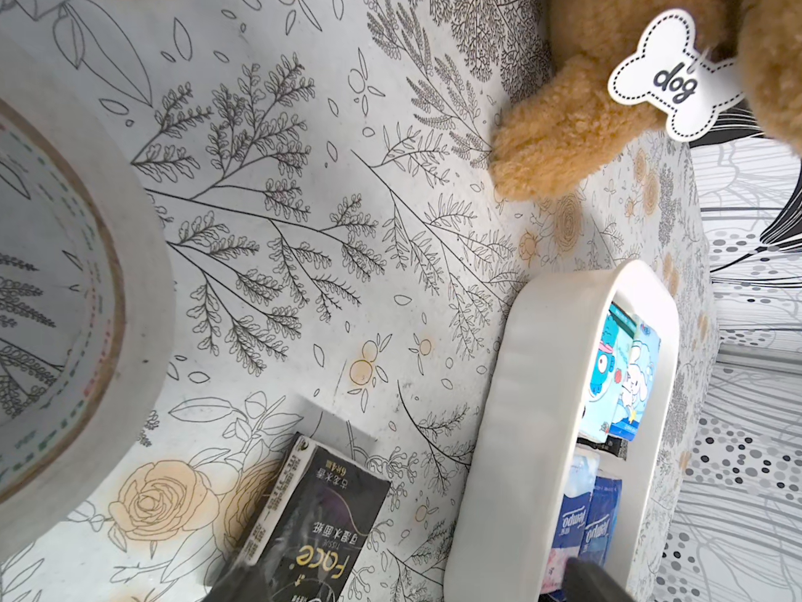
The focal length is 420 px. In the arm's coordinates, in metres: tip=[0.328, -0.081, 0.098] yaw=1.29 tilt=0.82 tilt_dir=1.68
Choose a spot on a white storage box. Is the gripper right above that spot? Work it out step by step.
White storage box: pixel (558, 309)
Spot straight below the gripper: (239, 454)
Gap right in the picture ≈ 0.166 m
Gap up in the picture ≈ 0.042 m
Picture right, in the arm's axes = (cos(yaw), sin(yaw)) = (cos(1.29), sin(1.29)) = (0.277, 0.961)
Picture up, in the arm's axes = (-sin(yaw), cos(yaw)) = (-0.961, 0.277)
Move = gap right · picture right + gap up · picture up = 0.166 · (0.277, 0.961) + 0.042 · (-0.961, 0.277) = (0.006, 0.171) m
Goal = tip + move = (0.328, -0.081) + (0.006, 0.171) = (0.334, 0.090) m
Distance to move = √(0.006² + 0.171²) = 0.171 m
Lined up (within 0.02 m)? 0.171 ≥ 0.02, so no
